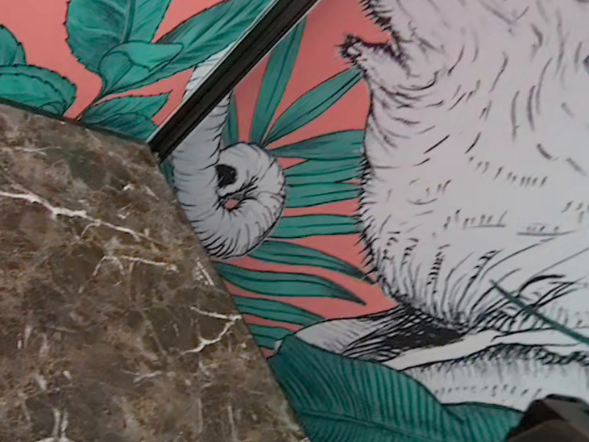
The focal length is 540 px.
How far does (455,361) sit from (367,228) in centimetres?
19.4

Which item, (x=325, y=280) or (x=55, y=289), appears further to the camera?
(x=325, y=280)

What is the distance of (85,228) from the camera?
58.0 centimetres

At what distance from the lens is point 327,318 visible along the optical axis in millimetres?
814

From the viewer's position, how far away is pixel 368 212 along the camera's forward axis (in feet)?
2.644

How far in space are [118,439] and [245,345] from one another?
0.306m

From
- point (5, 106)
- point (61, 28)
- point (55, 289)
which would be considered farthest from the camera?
point (61, 28)

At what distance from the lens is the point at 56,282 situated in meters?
0.485

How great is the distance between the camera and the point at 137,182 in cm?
74.4

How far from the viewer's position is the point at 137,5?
0.684m

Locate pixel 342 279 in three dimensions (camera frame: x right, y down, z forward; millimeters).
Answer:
(60, 79, 813)

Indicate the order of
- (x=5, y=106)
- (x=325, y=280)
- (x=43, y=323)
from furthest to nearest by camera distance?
(x=325, y=280), (x=5, y=106), (x=43, y=323)

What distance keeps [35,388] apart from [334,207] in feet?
1.710

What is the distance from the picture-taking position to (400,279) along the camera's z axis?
2.571 ft

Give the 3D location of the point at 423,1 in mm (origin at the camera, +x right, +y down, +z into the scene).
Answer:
(147, -254, 802)

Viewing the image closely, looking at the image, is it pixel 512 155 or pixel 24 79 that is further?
pixel 512 155

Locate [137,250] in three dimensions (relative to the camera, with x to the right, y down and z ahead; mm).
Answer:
(-191, 31, 642)

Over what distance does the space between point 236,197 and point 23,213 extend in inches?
16.42

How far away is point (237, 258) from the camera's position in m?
0.873

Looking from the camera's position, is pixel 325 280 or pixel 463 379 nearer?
pixel 463 379

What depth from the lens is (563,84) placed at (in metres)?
0.738

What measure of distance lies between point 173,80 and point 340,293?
0.386 meters

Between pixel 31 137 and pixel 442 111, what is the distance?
0.512 m
